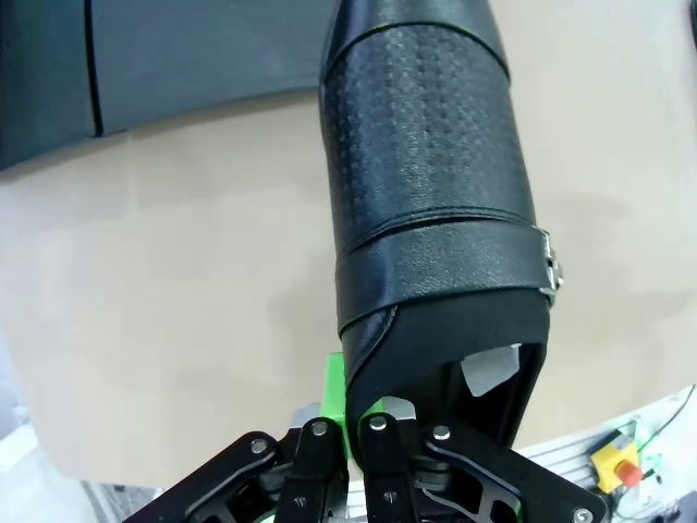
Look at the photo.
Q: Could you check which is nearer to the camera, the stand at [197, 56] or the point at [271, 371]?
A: stand at [197, 56]
